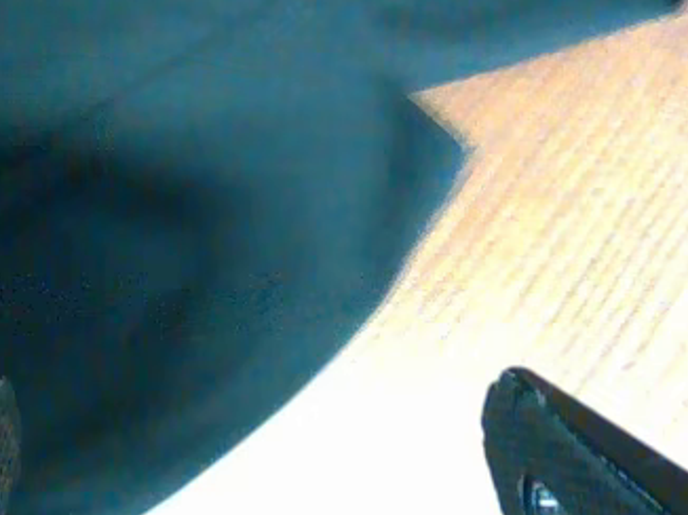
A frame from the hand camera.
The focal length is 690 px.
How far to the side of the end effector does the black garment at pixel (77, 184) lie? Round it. left 2 in
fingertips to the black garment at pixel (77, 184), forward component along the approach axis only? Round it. 3 in
